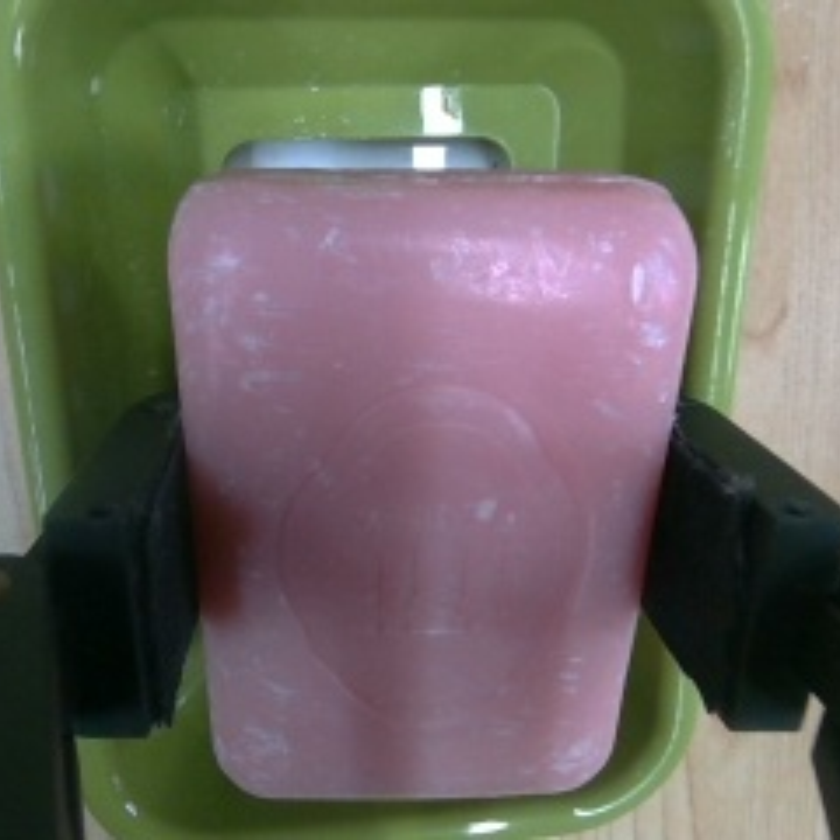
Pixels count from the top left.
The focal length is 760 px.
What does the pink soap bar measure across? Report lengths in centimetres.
Roughly 4.5 centimetres.
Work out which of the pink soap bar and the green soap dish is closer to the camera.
Pretty sure it's the pink soap bar.
